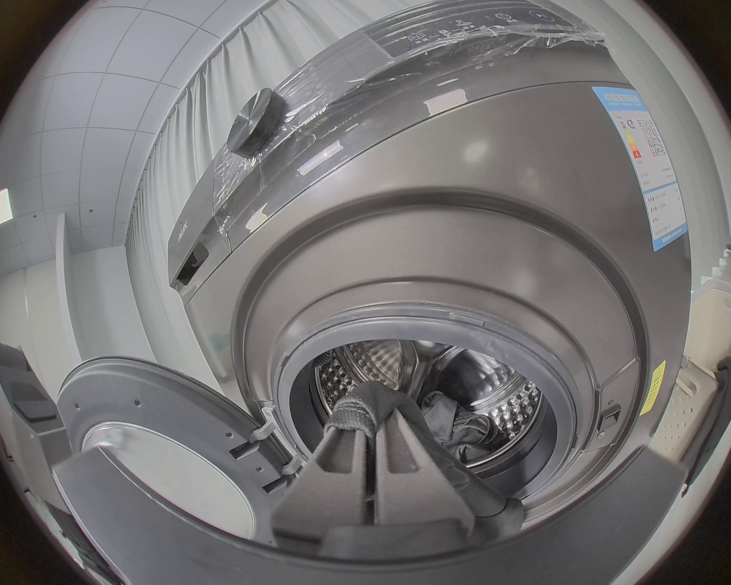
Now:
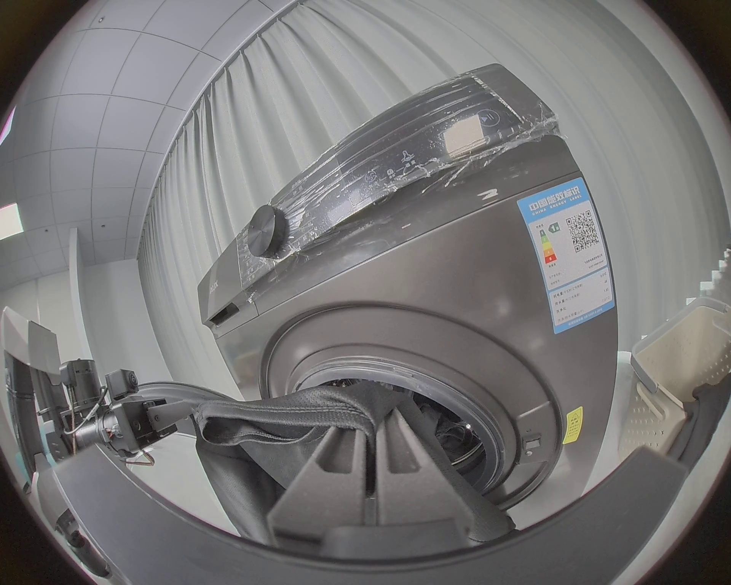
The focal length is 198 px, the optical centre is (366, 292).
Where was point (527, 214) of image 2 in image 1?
[604, 102]
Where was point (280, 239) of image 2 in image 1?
[273, 128]
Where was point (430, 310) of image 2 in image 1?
[518, 200]
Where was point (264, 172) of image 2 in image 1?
hidden
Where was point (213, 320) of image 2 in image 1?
[180, 278]
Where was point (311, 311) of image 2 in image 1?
[311, 227]
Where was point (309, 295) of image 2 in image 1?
[310, 197]
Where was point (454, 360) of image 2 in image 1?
[546, 292]
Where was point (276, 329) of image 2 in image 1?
[255, 270]
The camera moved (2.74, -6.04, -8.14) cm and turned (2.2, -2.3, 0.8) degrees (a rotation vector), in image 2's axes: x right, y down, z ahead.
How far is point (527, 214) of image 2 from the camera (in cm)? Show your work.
Match in image 1: (604, 102)
Lens distortion: too large to triangulate
Depth ≈ 11.3 cm
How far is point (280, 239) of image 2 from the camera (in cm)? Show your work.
Match in image 1: (273, 128)
Lens distortion: too large to triangulate
Depth ≈ 19.5 cm
